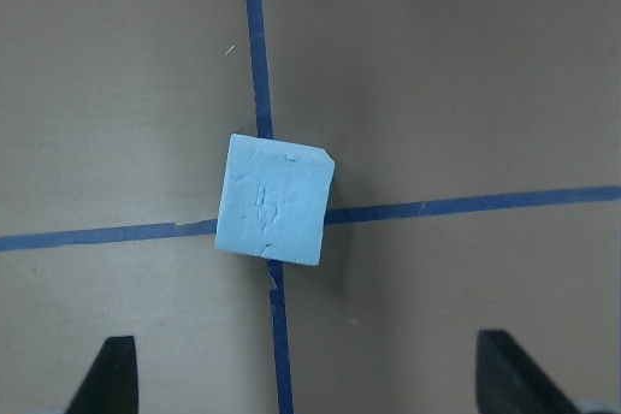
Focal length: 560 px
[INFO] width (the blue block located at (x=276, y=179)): 0.056 metres.
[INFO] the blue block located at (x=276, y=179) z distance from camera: 0.301 metres.
